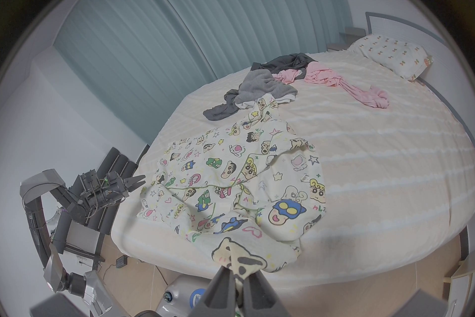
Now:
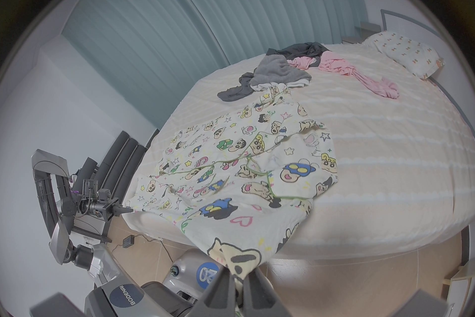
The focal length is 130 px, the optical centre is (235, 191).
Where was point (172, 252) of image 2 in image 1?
[166, 275]
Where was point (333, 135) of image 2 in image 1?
[321, 158]
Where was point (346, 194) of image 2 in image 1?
[336, 226]
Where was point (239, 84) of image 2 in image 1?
[224, 101]
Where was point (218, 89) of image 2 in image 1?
[204, 106]
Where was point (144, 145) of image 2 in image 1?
[135, 161]
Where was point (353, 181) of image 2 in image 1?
[343, 212]
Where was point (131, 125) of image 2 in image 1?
[121, 141]
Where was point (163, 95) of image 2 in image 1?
[152, 110]
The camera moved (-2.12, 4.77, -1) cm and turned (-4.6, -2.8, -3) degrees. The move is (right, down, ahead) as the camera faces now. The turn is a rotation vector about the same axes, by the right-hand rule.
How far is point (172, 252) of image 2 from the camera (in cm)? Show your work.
Same point in image 1: (166, 275)
Lens distortion: too large to triangulate
Depth ~ 82.2 cm
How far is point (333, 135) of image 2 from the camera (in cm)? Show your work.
Same point in image 1: (321, 158)
Lens distortion: too large to triangulate
Depth ~ 23.8 cm
